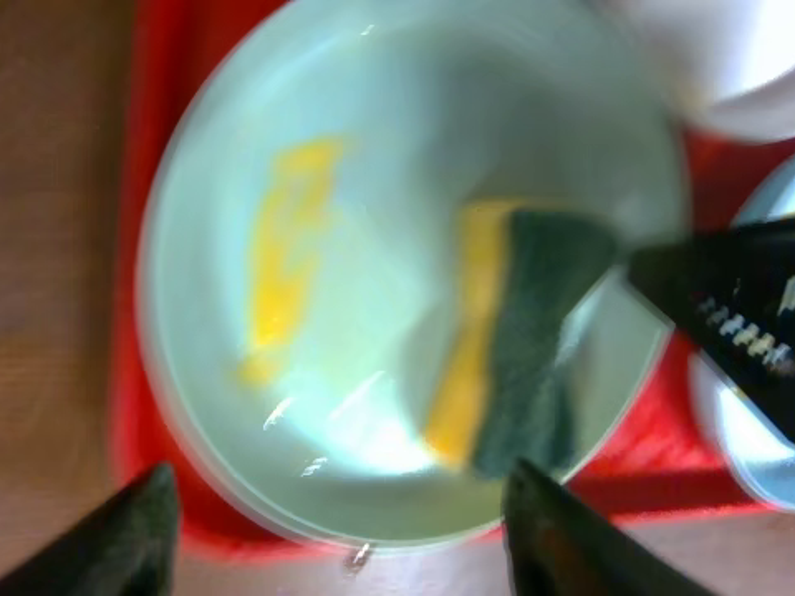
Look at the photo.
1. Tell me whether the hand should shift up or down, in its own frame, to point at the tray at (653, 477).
Move down.
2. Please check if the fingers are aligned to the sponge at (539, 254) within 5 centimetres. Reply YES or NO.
NO.
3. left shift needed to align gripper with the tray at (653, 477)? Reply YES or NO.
NO.
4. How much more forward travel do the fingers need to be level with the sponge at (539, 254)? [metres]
0.085 metres or so.
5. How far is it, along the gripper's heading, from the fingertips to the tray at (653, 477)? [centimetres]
Roughly 11.7 centimetres ahead of the tips.
